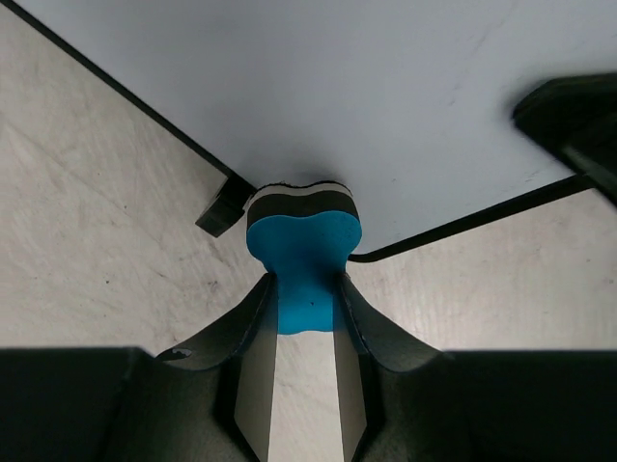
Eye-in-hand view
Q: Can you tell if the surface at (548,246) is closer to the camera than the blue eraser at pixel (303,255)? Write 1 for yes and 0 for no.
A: 0
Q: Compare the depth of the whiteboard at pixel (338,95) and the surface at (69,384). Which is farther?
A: whiteboard at pixel (338,95)
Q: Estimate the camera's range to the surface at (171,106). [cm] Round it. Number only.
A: 15
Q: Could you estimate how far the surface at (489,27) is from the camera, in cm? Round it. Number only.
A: 9
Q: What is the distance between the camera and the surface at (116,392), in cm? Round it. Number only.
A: 3
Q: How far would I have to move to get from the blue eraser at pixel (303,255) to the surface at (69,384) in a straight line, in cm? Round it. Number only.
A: 10
